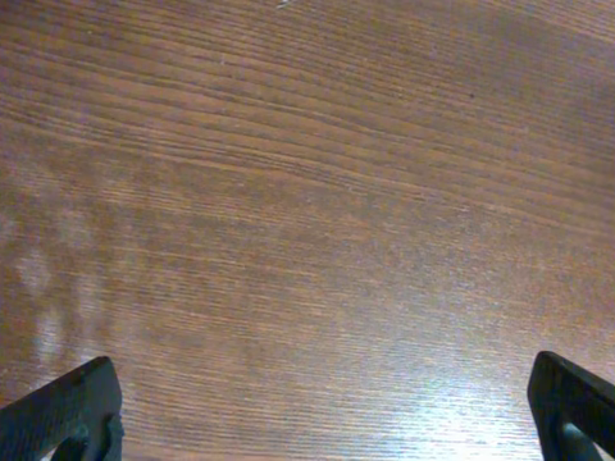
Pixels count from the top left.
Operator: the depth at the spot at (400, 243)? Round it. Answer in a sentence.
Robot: The spot at (400, 243) is at a depth of 21 cm.
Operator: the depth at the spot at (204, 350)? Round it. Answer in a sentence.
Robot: The spot at (204, 350) is at a depth of 20 cm.
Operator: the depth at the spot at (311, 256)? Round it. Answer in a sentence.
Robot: The spot at (311, 256) is at a depth of 21 cm.
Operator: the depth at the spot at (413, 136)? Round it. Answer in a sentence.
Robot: The spot at (413, 136) is at a depth of 21 cm.
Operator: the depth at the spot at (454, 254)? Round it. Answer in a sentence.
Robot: The spot at (454, 254) is at a depth of 21 cm.
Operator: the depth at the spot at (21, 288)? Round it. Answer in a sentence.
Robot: The spot at (21, 288) is at a depth of 19 cm.
